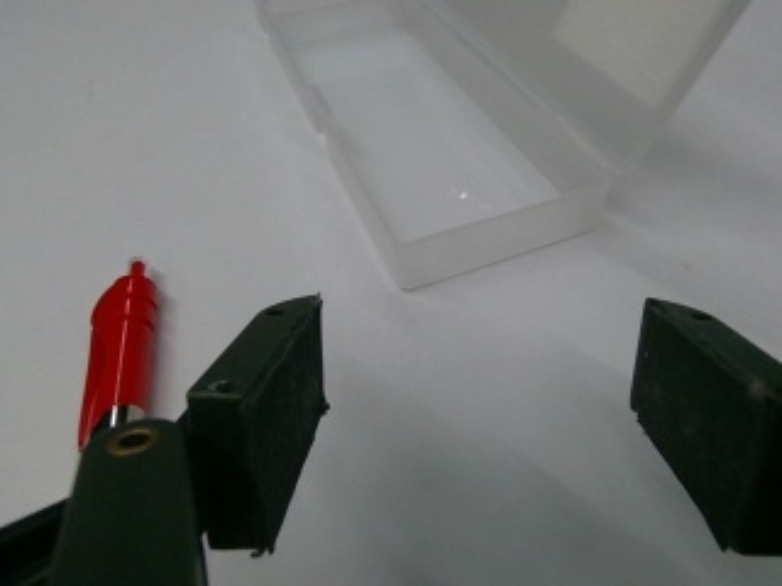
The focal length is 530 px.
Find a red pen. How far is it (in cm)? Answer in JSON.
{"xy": [120, 340], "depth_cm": 13.5}
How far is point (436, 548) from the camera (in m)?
0.108
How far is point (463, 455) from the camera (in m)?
0.122
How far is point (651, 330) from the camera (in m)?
0.092
